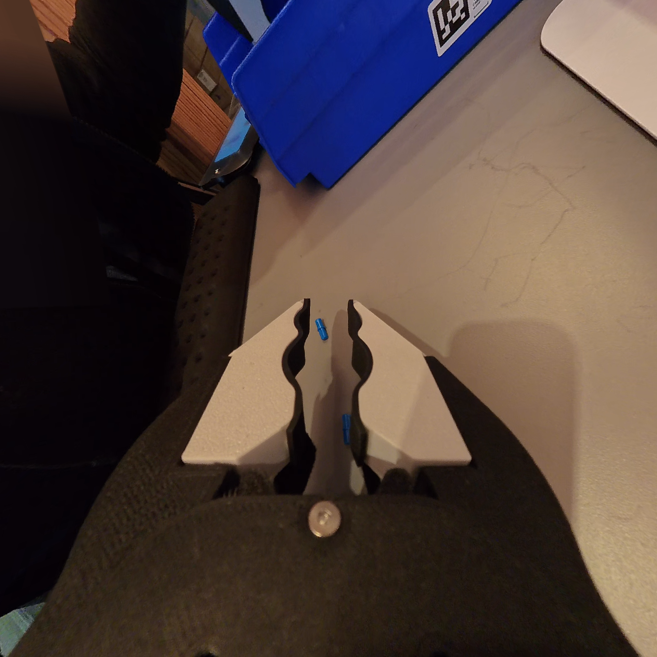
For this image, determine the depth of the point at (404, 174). 20.1 cm
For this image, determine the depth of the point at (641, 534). 8.9 cm
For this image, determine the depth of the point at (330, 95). 18.8 cm
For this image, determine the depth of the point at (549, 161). 14.5 cm
